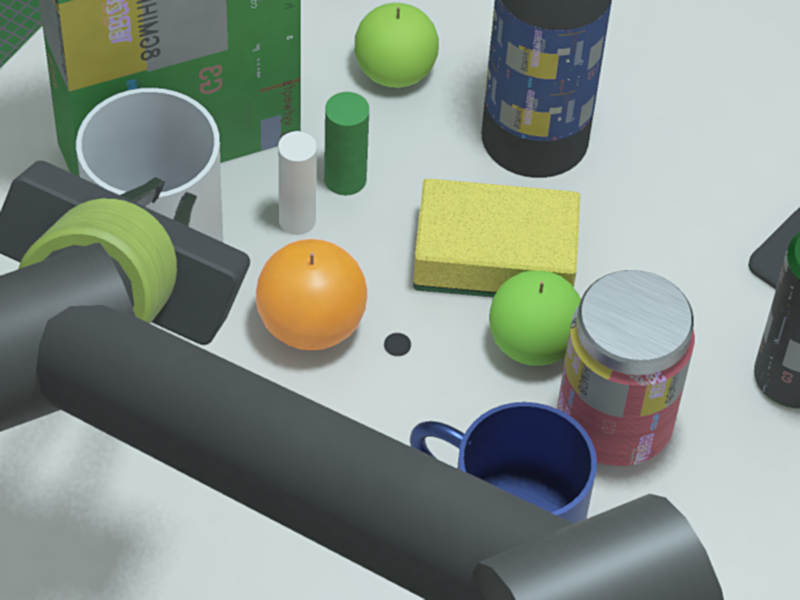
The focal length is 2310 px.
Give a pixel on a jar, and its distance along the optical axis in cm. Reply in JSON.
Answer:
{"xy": [628, 364], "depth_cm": 136.5}

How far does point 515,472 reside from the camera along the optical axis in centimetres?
144.8

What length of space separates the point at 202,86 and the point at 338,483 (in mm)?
625

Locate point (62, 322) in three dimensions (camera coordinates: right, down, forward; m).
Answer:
(-0.153, 0.010, 1.049)

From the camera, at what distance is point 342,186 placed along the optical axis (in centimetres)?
157.0

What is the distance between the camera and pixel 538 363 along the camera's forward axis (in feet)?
4.851

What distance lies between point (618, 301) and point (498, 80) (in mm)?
219

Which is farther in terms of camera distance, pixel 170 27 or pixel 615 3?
pixel 615 3

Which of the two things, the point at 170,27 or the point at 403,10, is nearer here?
the point at 170,27

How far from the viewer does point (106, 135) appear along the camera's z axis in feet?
4.902

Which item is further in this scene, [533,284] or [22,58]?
[22,58]

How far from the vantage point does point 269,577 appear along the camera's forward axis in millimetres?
1403

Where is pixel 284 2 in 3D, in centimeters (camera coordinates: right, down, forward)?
(-7.4, -19.2, 148.5)

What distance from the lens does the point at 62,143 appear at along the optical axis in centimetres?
157.2

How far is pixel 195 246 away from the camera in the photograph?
1222 millimetres

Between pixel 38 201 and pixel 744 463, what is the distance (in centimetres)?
50.5

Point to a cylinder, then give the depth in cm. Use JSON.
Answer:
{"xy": [346, 143], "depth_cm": 153.2}

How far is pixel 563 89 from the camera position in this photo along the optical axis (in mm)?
1519

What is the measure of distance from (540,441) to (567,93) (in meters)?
0.249
